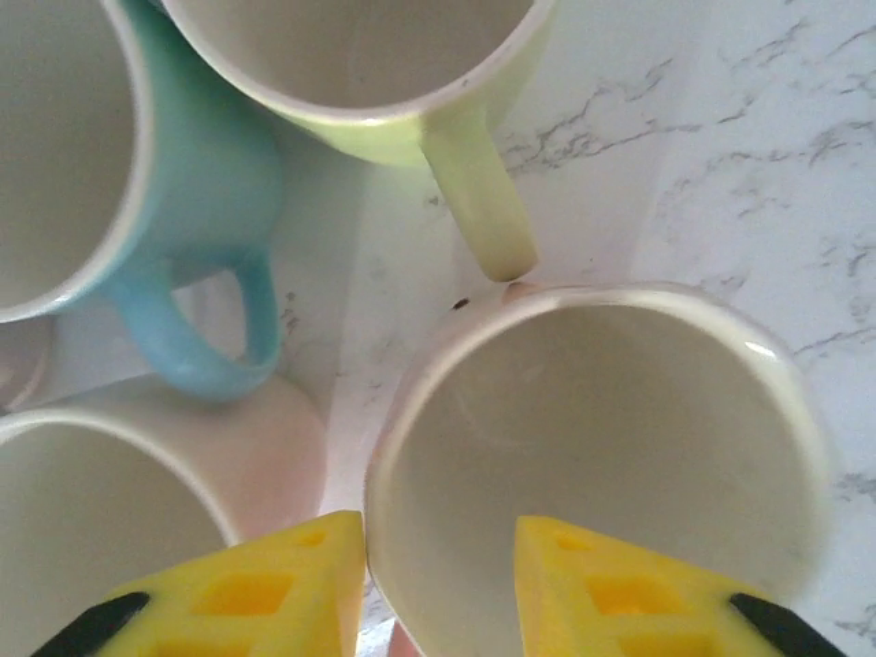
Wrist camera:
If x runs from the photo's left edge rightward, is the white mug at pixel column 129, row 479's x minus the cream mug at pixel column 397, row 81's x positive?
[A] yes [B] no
[B]
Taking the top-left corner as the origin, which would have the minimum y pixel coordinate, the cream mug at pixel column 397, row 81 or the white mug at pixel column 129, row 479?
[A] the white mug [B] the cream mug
[B]
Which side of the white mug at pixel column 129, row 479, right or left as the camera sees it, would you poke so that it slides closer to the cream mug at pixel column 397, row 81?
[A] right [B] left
[B]
